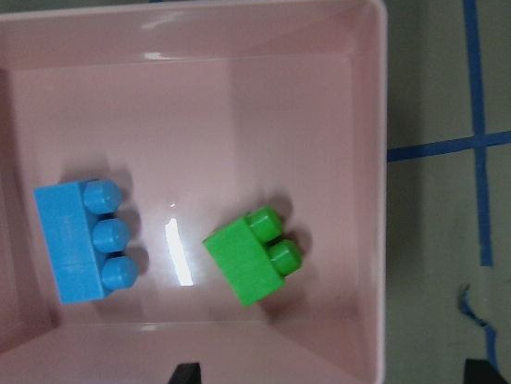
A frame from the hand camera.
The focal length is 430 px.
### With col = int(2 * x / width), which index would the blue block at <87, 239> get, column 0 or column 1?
Column 0.

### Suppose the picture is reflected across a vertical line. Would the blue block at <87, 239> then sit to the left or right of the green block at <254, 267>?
Right.

